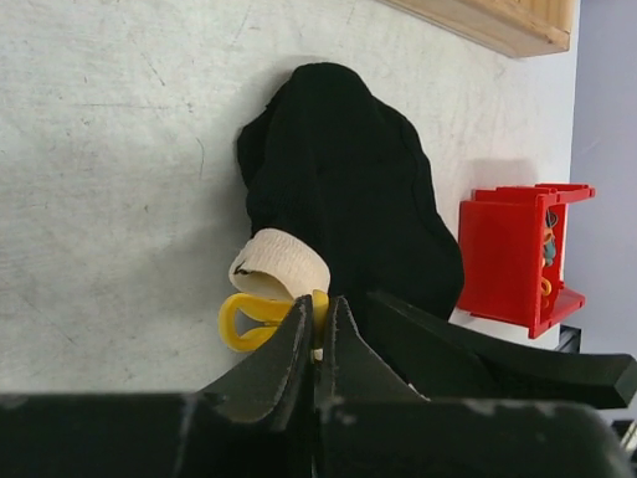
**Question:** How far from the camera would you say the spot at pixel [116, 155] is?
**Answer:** 216 mm

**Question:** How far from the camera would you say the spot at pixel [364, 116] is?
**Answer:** 308 mm

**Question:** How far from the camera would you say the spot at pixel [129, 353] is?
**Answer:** 230 mm

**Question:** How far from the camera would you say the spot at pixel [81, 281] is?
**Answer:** 211 mm

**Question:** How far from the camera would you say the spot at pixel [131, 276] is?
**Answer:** 227 mm

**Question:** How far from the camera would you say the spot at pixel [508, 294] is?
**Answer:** 406 mm

